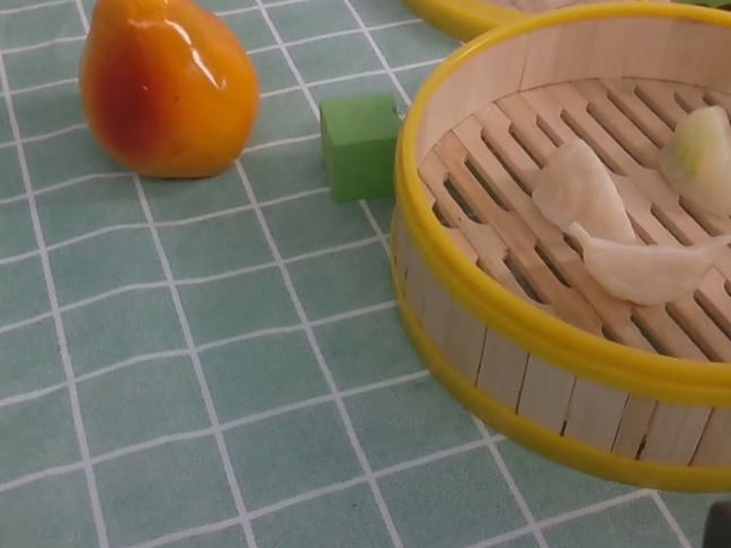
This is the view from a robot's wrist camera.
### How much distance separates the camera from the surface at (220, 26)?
Around 470 mm.

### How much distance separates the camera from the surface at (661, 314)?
Around 387 mm.

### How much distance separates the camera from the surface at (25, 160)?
Around 500 mm.

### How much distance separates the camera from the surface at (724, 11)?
Around 459 mm.

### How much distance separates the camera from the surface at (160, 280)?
Around 443 mm.

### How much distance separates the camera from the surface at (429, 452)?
Around 380 mm.

